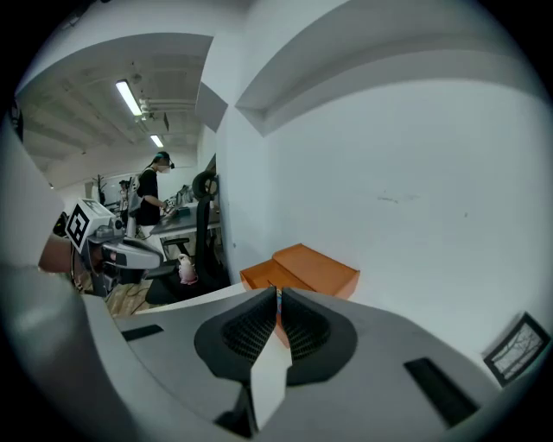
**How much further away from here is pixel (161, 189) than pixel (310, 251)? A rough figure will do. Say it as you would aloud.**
three thousand four hundred thirty-seven millimetres

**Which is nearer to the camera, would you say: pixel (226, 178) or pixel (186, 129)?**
pixel (226, 178)

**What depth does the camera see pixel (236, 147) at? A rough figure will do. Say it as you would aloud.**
six hundred seven millimetres

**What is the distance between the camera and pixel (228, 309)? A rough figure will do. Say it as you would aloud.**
sixty-three millimetres

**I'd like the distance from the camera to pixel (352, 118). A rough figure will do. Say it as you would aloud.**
two hundred eighty-eight millimetres

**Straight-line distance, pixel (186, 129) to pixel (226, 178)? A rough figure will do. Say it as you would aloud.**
four thousand seven hundred two millimetres

